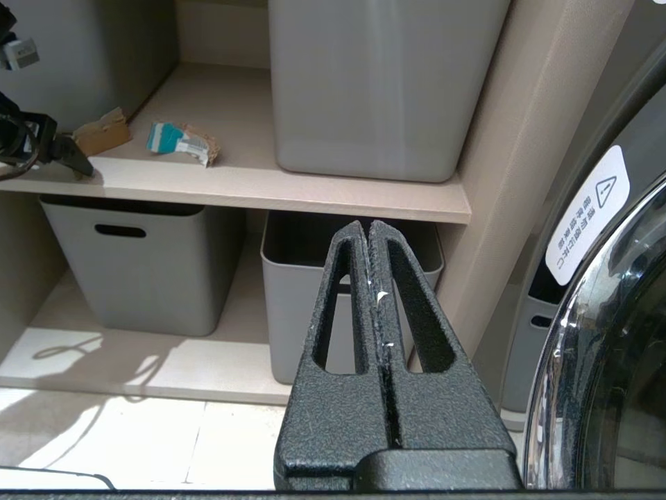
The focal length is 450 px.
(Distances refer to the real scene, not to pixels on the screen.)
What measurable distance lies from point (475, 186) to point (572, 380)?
299mm

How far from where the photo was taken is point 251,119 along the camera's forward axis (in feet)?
2.360

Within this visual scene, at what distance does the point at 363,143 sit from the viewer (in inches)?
22.67

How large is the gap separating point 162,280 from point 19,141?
1.223 ft

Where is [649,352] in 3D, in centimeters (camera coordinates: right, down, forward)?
(19.0, 6.2, 26.7)

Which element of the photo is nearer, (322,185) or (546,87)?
(546,87)

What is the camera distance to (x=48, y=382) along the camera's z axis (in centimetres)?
79.7

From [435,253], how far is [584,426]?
0.393 meters

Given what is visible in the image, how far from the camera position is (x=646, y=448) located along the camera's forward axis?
264mm

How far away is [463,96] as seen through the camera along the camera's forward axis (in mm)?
533

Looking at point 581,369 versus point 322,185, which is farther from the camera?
point 322,185

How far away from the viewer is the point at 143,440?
0.757 m

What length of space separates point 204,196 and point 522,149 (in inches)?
14.67

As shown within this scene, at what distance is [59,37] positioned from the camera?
1.753ft

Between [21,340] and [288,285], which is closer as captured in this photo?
[288,285]

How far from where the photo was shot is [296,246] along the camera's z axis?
860 millimetres

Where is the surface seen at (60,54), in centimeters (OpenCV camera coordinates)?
(-34.0, -24.4, 54.8)

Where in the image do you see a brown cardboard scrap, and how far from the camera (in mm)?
(103, 132), 602 mm
